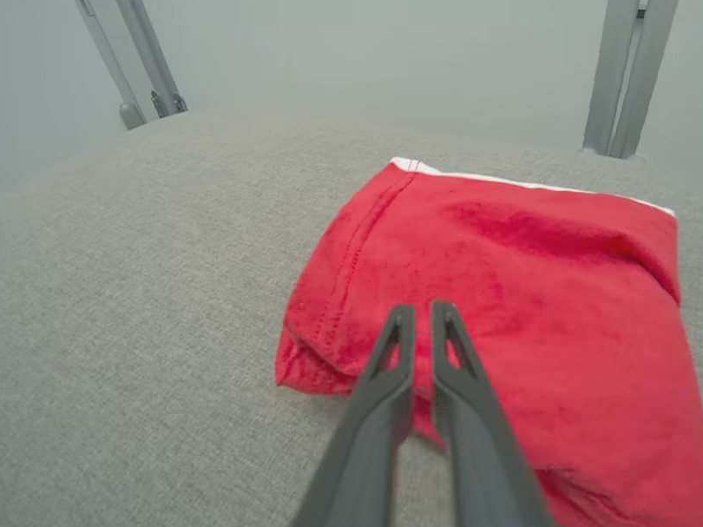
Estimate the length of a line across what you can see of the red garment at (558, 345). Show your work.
Actual size: about 15.6 cm
Edges: (318, 242), (702, 407)
Size in the image = sqrt((702 - 318)^2 + (407 - 242)^2) = 418 px
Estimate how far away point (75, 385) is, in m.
0.215
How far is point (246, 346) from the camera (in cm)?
21.6
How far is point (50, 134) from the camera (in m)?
0.883
